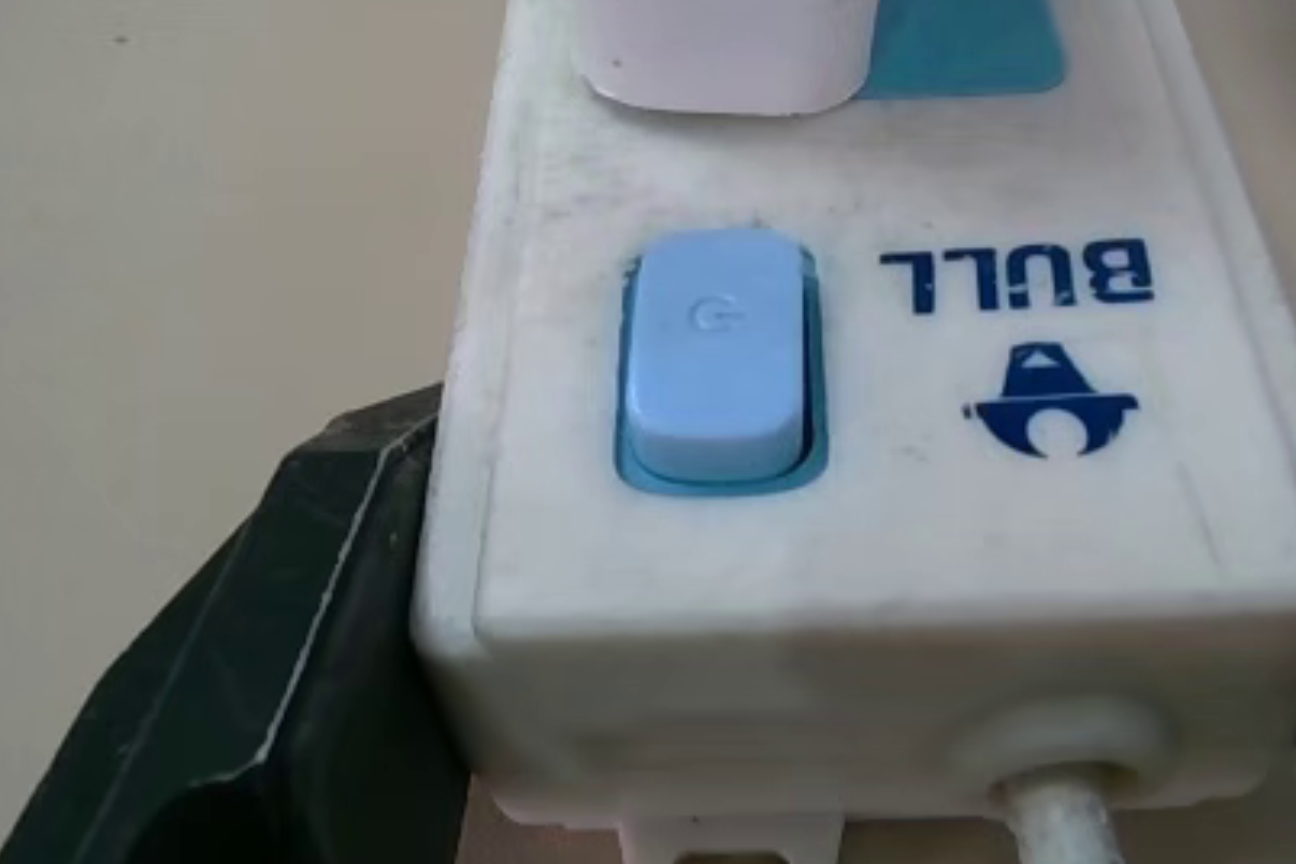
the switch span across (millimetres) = 11
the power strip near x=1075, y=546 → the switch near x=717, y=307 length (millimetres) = 26
